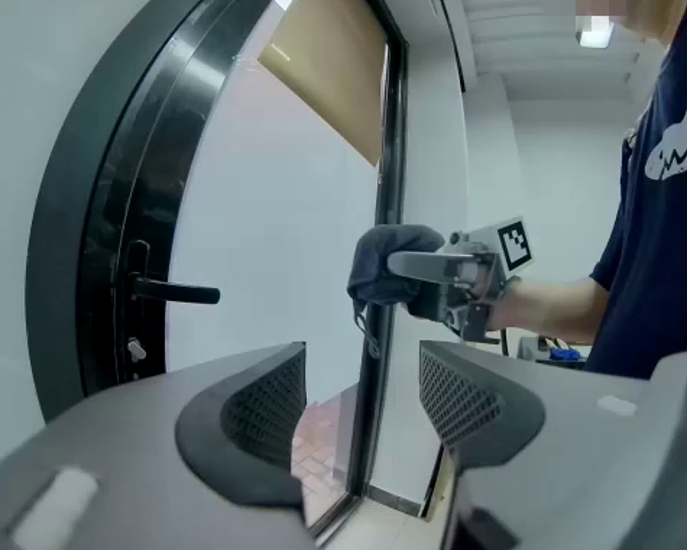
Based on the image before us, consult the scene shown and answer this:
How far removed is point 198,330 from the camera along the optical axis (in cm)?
34.9

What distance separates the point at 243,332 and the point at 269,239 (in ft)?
0.66

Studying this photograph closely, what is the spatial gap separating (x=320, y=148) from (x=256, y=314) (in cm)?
45.8

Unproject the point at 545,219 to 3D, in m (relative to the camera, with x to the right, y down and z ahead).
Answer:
(1.354, -0.334, 1.089)

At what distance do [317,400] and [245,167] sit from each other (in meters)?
0.67

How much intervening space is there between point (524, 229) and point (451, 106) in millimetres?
1006

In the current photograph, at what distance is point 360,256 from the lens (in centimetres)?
24.9

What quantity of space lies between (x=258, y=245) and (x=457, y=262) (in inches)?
14.64

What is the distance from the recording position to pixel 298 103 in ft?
1.46

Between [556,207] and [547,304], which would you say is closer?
[547,304]

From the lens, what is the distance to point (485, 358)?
82 mm

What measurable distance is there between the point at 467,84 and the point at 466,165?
100.9cm

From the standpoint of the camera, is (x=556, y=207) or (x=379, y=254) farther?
(x=556, y=207)

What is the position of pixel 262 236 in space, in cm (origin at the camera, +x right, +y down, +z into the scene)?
(-17.1, -7.8, 44.2)

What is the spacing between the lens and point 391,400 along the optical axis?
2.992ft

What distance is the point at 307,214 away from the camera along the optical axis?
1.771ft

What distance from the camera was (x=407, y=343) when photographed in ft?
2.91

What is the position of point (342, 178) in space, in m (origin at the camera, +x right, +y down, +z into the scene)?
(-0.007, -0.300, 0.638)

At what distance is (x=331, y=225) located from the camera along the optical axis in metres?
0.62

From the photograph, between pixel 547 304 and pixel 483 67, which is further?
pixel 483 67

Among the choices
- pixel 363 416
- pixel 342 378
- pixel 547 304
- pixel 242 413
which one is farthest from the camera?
pixel 363 416

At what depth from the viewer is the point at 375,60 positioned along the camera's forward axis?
68.0cm

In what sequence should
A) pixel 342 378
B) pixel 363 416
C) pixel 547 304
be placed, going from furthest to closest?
pixel 363 416 > pixel 342 378 > pixel 547 304
